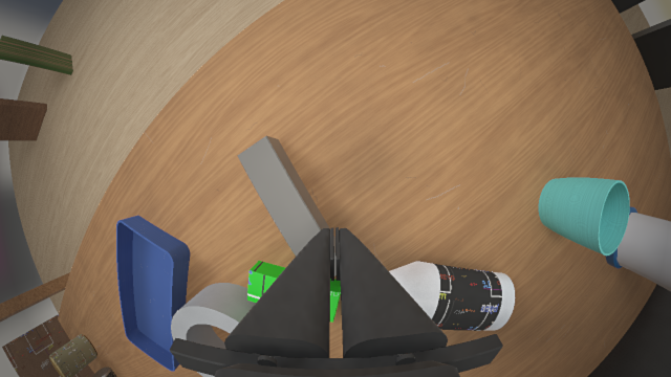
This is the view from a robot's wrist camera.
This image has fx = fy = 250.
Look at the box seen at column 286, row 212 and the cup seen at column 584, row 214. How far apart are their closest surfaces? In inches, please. 7.6
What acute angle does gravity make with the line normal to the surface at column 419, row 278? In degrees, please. 61
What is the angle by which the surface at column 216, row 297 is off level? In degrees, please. 90
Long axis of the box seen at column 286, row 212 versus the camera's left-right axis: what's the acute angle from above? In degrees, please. 60
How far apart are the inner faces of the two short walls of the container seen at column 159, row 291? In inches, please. 7.5
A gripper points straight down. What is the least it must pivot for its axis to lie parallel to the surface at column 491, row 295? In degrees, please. 53
